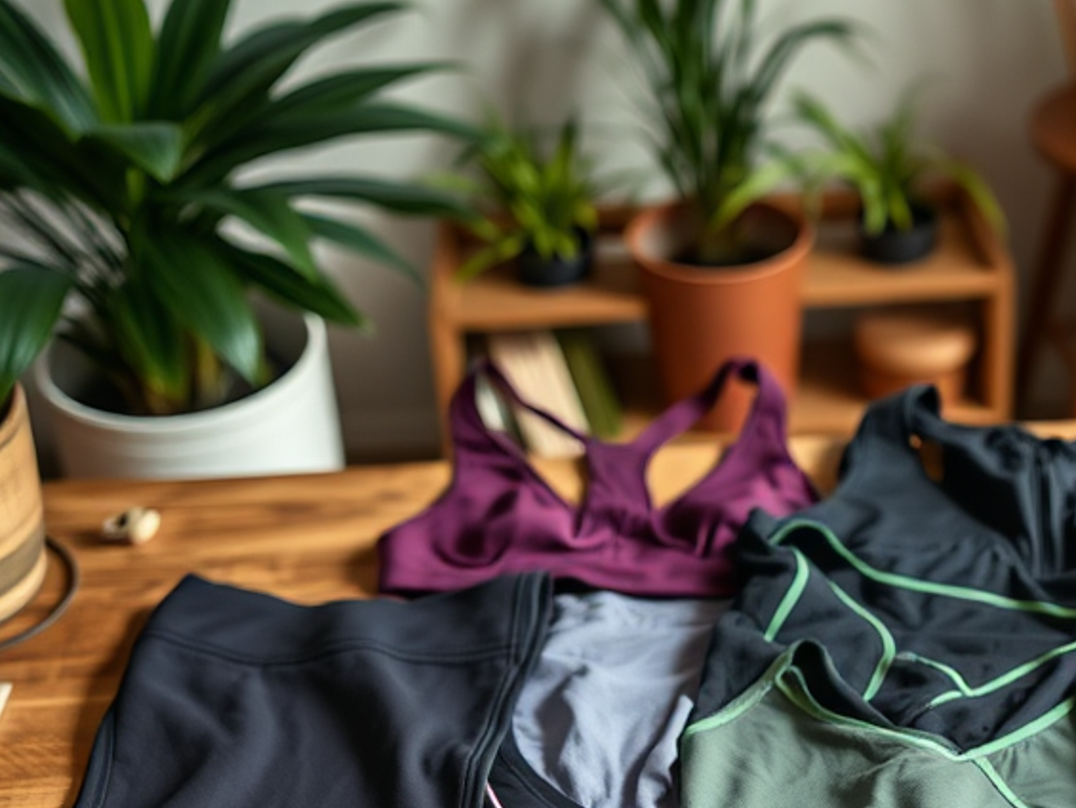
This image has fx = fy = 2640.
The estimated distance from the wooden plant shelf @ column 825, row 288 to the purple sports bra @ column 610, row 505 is 53 centimetres.
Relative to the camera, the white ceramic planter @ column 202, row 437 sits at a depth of 227 centimetres.
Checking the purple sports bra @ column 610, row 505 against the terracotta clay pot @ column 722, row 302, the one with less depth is the purple sports bra.
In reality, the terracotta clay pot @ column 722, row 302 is 21 centimetres wide.
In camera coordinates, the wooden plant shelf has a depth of 256 centimetres.
